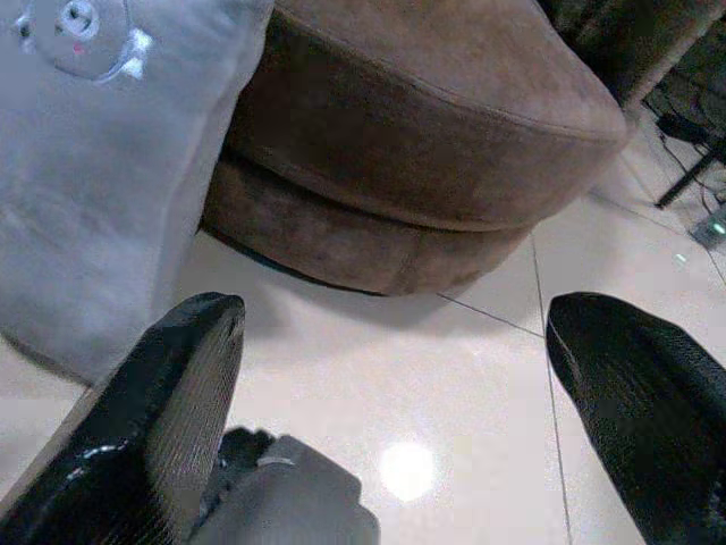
(1) How far does the camera sit from the sofa at (431, 136)?
1: 83.5 cm
2: 42.2 cm
Solution: 2
(2) How far away does the point at (404, 475) sit from the point where this was shot?
1: 18.5 cm
2: 52.8 cm
3: 31.3 cm
4: 89.3 cm
Solution: 2
(3) Find the distance between the point at (353, 436) and the sofa at (431, 136).
1: 18.4 cm
2: 34.5 cm
Solution: 2
(4) please estimate depth for the point at (353, 436)
1: 82.4 cm
2: 53.8 cm
Solution: 2
(5) what is distance of the point at (260, 43) to the camera
1: 55.4 cm
2: 32.8 cm
Solution: 2
